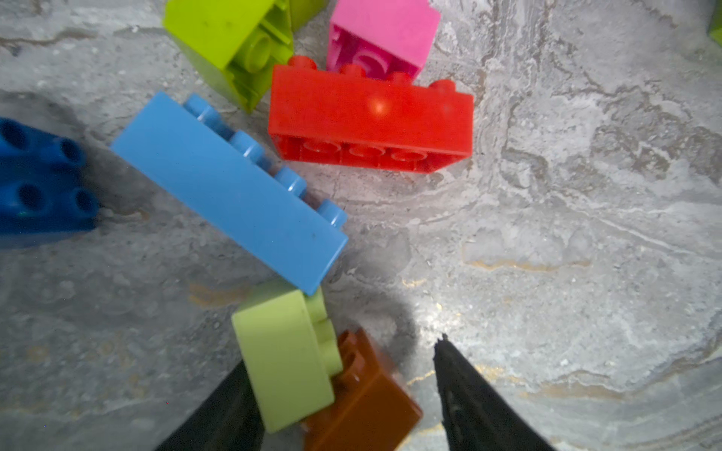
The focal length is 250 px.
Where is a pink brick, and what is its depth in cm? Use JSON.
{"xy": [382, 33], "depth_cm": 7.8}
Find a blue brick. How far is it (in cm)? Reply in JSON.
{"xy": [209, 166], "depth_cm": 6.8}
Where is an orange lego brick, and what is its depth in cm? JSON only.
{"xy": [372, 415], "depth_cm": 7.3}
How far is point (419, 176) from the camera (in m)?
0.112
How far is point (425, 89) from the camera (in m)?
0.079
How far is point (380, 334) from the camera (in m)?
0.107
